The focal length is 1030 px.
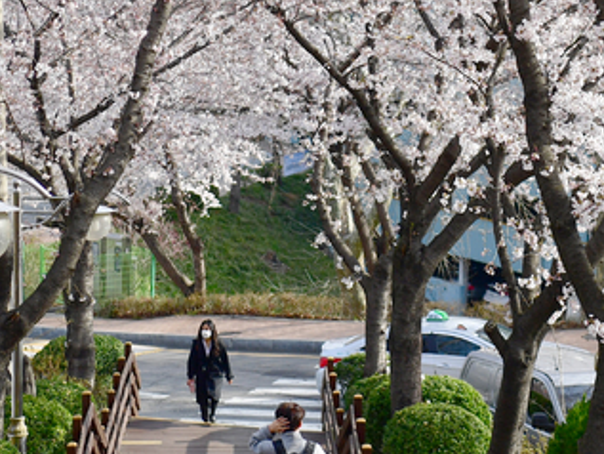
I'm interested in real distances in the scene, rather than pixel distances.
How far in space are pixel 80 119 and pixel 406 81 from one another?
6.20 metres

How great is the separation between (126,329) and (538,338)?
17.5 meters

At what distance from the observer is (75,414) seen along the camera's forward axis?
514 inches

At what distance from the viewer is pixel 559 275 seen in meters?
8.36

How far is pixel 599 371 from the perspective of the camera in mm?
6012

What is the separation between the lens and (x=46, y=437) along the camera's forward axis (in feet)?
37.8

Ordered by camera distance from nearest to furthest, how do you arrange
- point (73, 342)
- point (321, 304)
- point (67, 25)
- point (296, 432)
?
point (296, 432) → point (67, 25) → point (73, 342) → point (321, 304)

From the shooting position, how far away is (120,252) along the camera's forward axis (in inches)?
1209

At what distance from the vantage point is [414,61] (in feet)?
47.1

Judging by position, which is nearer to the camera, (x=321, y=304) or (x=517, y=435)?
(x=517, y=435)

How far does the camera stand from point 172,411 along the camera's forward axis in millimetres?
18159

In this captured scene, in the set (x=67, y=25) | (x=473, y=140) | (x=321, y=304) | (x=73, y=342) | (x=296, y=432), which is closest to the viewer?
(x=296, y=432)

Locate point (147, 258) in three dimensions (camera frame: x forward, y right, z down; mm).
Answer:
(31162, -4684, 954)

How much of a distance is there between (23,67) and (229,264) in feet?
81.1

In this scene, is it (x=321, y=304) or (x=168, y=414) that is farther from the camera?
(x=321, y=304)

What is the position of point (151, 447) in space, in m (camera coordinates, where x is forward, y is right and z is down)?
(14.13, -2.07, 3.02)

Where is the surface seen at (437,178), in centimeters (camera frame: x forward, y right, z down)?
(1123, 145, -52)

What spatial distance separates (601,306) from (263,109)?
1190cm

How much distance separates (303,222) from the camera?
42.4m

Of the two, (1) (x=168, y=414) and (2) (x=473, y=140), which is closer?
(2) (x=473, y=140)

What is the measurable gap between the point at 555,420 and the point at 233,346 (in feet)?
36.8

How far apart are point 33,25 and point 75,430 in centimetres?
508

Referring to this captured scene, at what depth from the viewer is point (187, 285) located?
28426mm
